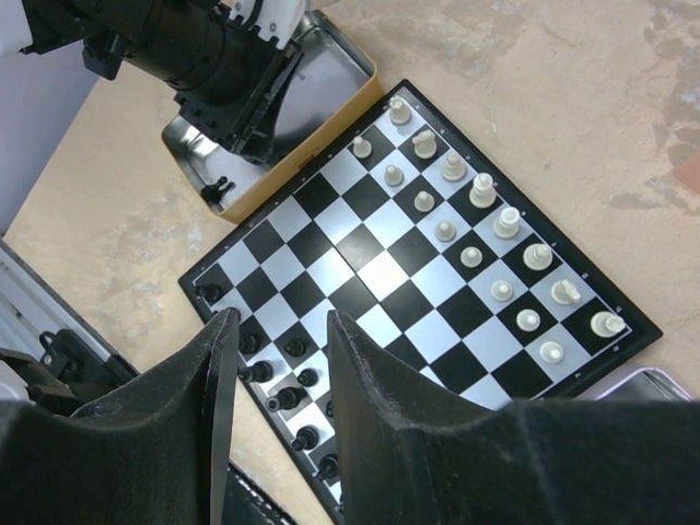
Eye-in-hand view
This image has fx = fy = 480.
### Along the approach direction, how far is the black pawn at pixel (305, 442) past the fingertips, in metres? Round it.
0.05 m or so.

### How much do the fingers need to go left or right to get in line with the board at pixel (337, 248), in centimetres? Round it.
Roughly 5 cm right for the board at pixel (337, 248).

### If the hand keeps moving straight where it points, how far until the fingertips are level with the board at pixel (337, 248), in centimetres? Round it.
19 cm.

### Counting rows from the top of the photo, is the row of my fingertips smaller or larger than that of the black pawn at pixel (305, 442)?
The row number is smaller for the fingertips.

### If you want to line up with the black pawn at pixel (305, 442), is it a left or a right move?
That's right.

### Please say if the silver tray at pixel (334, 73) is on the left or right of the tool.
The answer is right.

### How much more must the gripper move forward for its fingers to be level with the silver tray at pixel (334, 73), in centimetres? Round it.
Around 35 cm forward.

